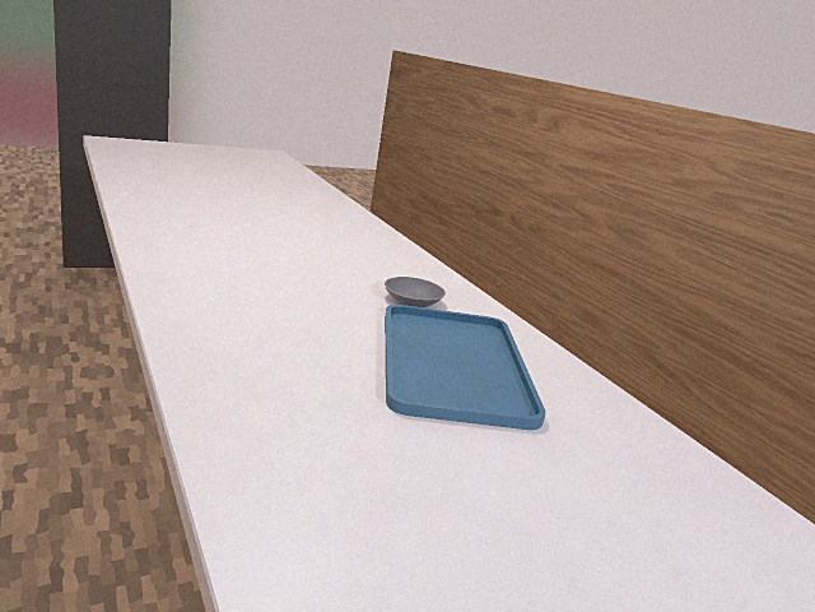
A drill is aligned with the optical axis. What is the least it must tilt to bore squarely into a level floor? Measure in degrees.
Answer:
about 68°
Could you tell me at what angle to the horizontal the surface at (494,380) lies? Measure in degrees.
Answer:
about 0°
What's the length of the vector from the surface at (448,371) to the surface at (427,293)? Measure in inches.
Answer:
about 9.5 inches
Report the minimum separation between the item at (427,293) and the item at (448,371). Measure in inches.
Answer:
about 0.4 inches
